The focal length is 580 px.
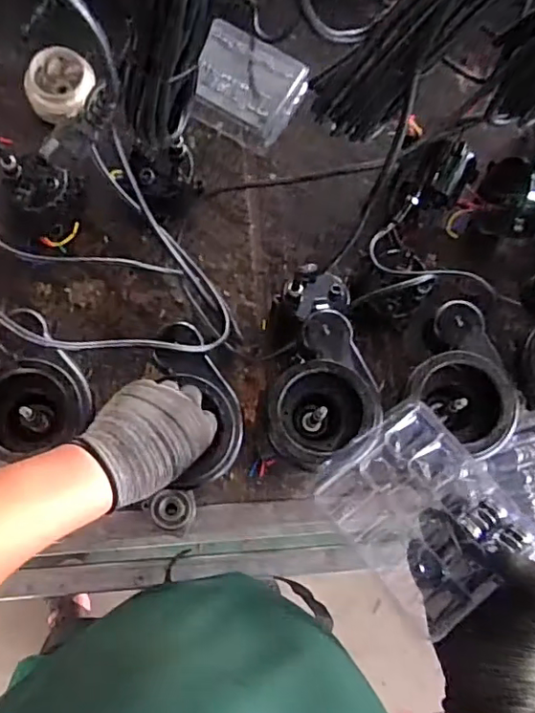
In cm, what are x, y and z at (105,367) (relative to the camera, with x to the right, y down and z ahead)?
(-22.1, 1.7, 77.6)

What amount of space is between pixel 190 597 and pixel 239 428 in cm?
19.3

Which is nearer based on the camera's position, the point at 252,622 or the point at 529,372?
the point at 252,622

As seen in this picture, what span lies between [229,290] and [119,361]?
0.18 m

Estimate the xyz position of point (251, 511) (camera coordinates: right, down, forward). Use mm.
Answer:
(-22, 207, 742)

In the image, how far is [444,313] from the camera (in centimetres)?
65.5

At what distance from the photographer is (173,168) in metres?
0.81

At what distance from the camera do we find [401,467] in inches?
19.64

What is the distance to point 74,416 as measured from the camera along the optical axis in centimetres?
56.9

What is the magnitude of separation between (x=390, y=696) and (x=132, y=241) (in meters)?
0.65

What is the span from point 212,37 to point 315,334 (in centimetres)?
54.7

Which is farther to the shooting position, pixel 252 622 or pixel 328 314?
pixel 328 314

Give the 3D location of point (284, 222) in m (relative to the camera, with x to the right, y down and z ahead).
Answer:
(0.021, -0.182, 0.856)

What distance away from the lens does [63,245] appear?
81.7cm

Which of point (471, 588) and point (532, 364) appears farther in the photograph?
point (532, 364)

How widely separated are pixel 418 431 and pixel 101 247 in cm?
52.7

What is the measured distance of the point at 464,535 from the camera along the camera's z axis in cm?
47.5

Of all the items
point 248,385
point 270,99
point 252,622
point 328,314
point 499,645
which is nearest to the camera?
point 252,622

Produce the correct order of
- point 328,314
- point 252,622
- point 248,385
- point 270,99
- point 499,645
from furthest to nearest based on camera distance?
point 270,99 > point 248,385 > point 328,314 > point 499,645 > point 252,622

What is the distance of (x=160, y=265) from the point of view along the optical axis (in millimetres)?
823

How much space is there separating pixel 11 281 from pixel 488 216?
2.185 feet

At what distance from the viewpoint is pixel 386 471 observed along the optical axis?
1.658ft

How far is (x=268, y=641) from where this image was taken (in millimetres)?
378
